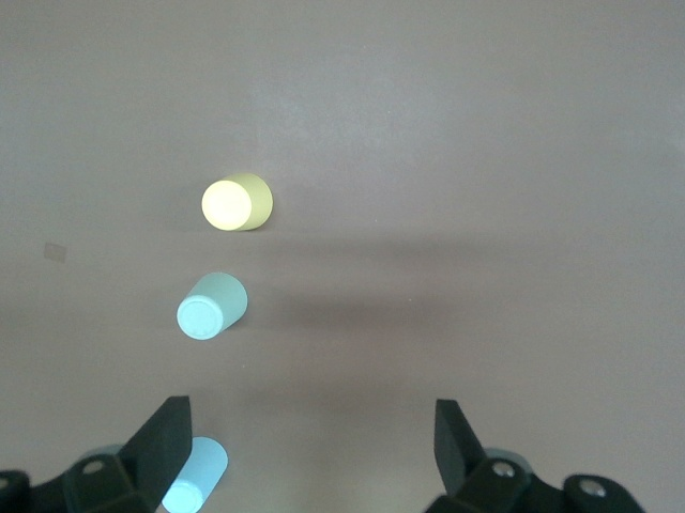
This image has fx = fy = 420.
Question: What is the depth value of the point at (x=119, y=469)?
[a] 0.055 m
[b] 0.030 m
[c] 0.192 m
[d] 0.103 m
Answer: [d] 0.103 m

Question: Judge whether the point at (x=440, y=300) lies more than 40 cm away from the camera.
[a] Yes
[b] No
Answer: [a] Yes

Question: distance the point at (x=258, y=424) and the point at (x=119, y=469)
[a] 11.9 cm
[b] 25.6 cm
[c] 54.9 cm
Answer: [c] 54.9 cm

